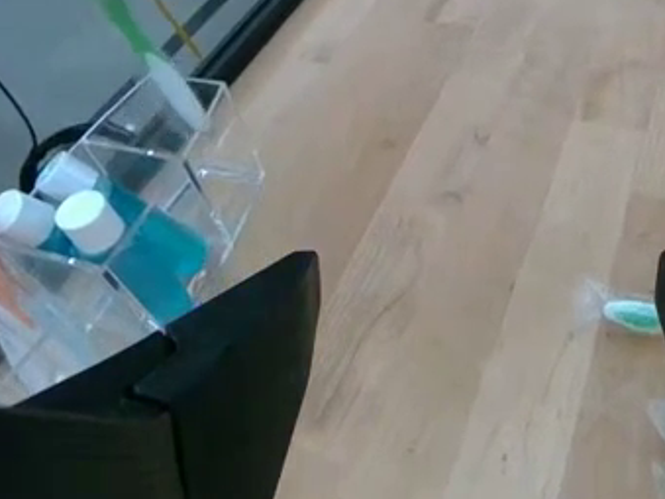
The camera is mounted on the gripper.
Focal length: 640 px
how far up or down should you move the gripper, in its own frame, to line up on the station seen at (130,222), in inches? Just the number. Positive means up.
-3.0
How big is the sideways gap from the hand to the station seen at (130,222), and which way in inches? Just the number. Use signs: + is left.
6.1
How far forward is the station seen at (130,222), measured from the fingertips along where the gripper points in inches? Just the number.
7.1
